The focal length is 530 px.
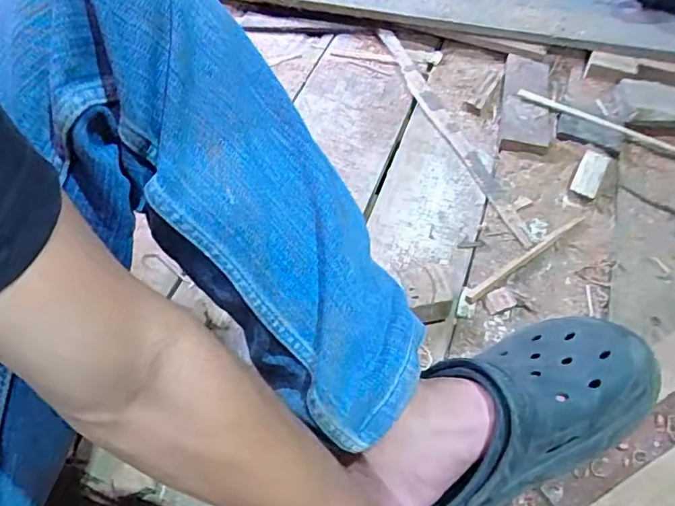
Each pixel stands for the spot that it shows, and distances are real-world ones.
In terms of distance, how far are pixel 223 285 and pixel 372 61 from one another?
714mm

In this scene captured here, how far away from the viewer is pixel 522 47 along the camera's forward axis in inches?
36.03

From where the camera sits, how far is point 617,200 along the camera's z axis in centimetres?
77.8

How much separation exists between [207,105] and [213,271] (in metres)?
0.102

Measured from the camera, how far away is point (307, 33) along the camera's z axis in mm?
1004

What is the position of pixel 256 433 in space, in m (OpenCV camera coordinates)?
(-0.041, 0.093, 0.274)

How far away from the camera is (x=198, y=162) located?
0.312m

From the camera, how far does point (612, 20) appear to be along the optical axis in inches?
36.26

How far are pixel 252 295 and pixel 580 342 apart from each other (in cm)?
26.3

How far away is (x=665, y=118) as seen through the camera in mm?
849

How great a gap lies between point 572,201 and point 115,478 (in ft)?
2.238

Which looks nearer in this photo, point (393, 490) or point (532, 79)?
point (393, 490)

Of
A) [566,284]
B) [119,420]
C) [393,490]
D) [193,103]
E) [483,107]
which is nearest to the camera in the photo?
[119,420]

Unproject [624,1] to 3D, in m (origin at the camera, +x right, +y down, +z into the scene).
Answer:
(0.500, -0.439, 0.927)

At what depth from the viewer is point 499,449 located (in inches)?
14.52

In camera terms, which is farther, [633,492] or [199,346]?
[633,492]

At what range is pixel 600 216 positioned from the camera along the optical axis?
2.500 feet

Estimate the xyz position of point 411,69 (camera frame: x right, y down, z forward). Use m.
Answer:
(0.129, -0.322, 0.931)

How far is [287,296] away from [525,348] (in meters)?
0.211

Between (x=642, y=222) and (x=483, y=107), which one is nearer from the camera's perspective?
(x=642, y=222)

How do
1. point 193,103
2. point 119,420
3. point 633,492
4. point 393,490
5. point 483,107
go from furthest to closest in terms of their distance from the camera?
point 483,107, point 633,492, point 393,490, point 193,103, point 119,420

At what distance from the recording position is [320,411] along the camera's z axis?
347mm

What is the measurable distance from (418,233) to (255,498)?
1.630 ft
